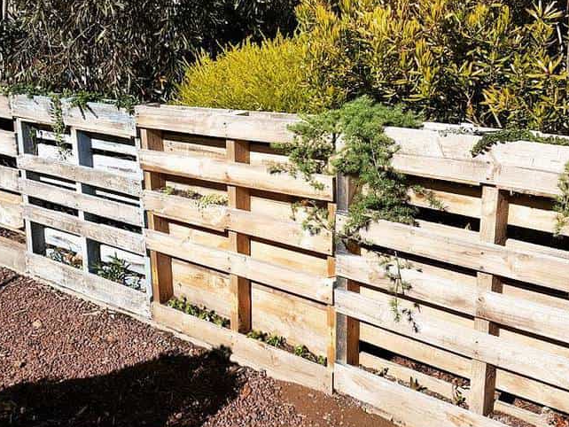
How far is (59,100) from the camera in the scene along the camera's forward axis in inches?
203

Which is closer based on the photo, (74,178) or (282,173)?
(282,173)

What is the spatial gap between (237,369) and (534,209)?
83.1 inches

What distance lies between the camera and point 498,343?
11.1 feet

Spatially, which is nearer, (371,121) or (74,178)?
(371,121)

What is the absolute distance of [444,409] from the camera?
3656 mm

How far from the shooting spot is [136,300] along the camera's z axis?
16.8 feet

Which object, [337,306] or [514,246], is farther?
[337,306]

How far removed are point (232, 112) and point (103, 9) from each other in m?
1.27

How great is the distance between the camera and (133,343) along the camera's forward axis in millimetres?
4812

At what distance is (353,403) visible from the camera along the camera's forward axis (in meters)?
4.02

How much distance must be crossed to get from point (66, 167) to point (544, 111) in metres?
3.45

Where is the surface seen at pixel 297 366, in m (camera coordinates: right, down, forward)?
(0.07, 0.89, 4.22)

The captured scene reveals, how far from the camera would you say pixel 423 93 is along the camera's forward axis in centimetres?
364

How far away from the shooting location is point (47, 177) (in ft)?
18.9

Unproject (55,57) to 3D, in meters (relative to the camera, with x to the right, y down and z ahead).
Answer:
(-1.73, -1.18, 5.20)

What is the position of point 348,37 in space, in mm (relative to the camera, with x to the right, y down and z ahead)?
(340, -936, 3760)

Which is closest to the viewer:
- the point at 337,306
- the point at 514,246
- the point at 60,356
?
the point at 514,246

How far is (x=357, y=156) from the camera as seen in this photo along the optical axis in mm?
3600

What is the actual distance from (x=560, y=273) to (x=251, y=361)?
80.2 inches

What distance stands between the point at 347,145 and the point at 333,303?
0.91 m

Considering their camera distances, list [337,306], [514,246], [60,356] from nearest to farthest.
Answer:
1. [514,246]
2. [337,306]
3. [60,356]

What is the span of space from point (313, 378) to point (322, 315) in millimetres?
362
